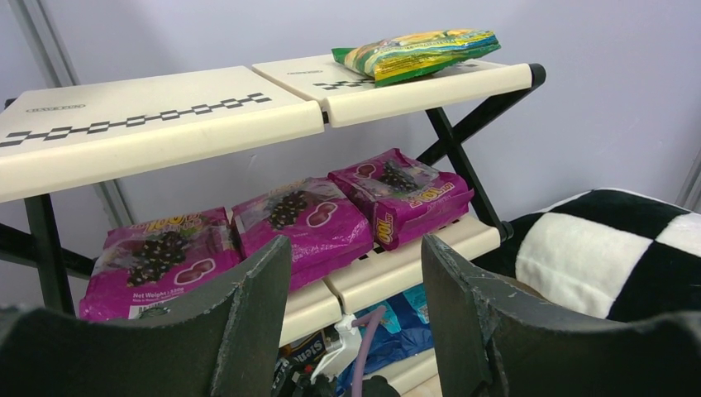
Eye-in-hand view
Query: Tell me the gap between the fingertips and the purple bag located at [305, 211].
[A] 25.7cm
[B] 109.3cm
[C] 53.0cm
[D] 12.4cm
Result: A
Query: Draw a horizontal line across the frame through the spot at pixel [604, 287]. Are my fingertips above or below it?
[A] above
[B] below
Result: A
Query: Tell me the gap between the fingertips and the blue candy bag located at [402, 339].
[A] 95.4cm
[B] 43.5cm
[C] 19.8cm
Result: B
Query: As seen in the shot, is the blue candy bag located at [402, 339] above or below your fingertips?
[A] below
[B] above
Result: A
